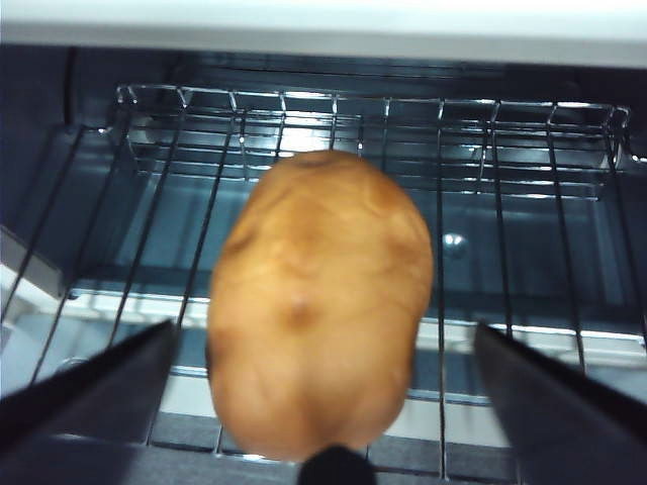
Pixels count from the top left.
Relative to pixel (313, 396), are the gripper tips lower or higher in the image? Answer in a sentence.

In the image, the gripper tips appear higher than pixel (313, 396).

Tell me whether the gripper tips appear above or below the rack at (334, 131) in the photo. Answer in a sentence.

The gripper tips appear below the rack at (334, 131) in the photo.

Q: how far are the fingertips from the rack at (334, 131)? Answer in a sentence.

From the fingertips, the distance to the rack at (334, 131) comes to 0.162 m.

